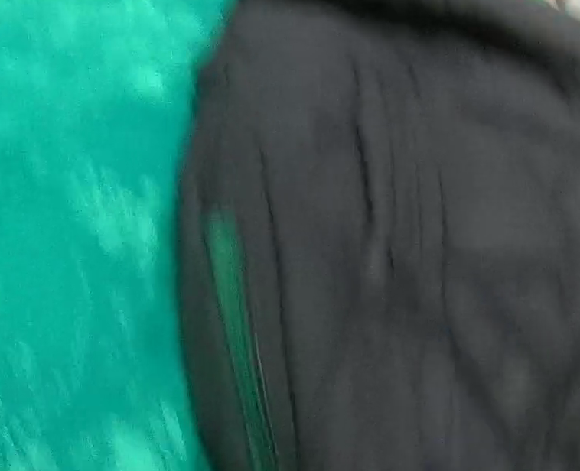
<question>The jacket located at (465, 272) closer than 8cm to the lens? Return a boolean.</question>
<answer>false</answer>
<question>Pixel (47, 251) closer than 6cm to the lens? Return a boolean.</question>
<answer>false</answer>
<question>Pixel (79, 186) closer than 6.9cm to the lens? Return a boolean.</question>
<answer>false</answer>
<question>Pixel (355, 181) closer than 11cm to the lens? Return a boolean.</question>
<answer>false</answer>
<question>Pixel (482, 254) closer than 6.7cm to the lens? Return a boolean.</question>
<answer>false</answer>
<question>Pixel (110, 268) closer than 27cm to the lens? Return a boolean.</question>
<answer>true</answer>
